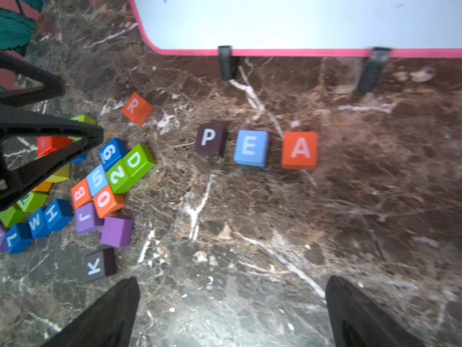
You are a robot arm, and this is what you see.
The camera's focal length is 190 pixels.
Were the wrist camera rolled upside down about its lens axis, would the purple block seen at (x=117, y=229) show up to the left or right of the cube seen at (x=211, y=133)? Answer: right
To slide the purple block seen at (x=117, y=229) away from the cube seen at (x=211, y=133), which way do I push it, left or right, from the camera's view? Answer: left
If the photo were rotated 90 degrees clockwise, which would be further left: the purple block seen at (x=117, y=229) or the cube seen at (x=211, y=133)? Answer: the purple block
